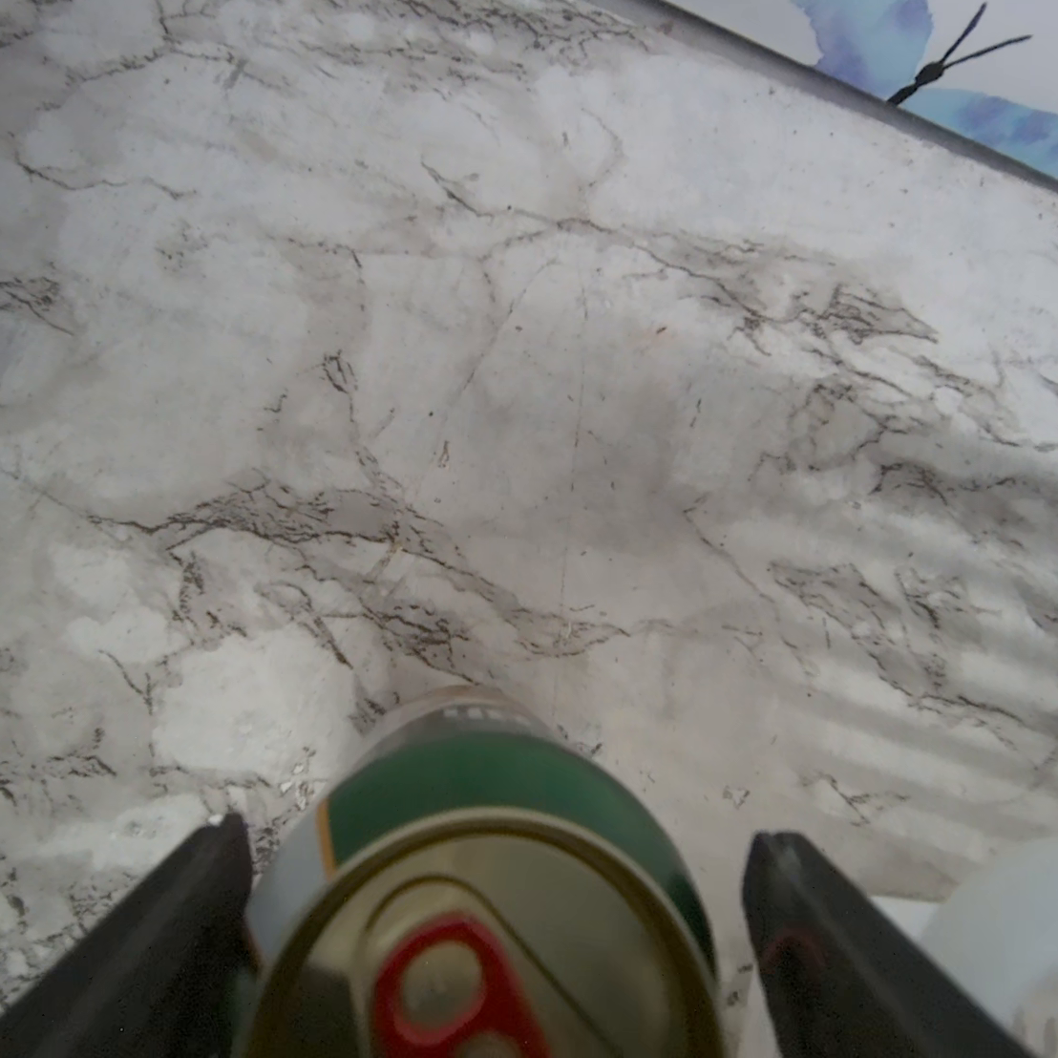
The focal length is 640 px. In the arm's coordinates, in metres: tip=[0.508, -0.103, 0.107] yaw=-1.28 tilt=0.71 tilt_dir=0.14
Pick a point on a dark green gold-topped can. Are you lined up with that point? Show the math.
Dark green gold-topped can: pixel (481, 888)
Going straight down, the gripper lands at: (494, 860)
Offset right in the image ≈ -0.004 m
Offset up in the image ≈ 0.004 m
Image right, in the arm's axes = (cos(yaw), sin(yaw)) = (cos(-1.28), sin(-1.28)) = (0.287, -0.958)
Image up, in the arm's axes = (-sin(yaw), cos(yaw)) = (0.958, 0.287)
Move = offset right × image right + offset up × image up = -0.004 × (0.287, -0.958) + 0.004 × (0.958, 0.287) = (0.003, 0.005) m
New position = tip + move = (0.508, -0.103) + (0.003, 0.005) = (0.511, -0.098) m
Distance to move = √(0.003² + 0.005²) = 0.006 m
Lined up (within 0.02 m)? 0.006 < 0.02, so yes
